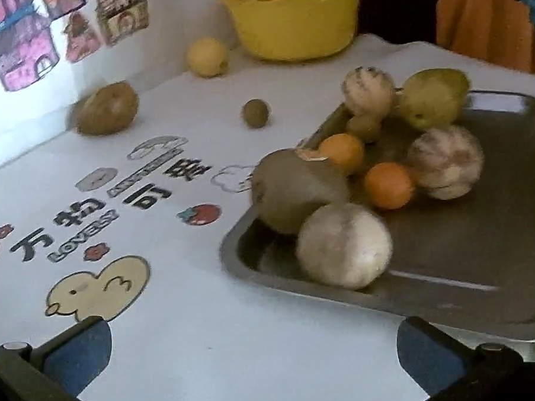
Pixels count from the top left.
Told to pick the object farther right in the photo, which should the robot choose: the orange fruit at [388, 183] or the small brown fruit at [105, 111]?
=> the orange fruit
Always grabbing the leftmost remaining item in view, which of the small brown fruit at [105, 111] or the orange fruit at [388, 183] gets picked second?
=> the orange fruit
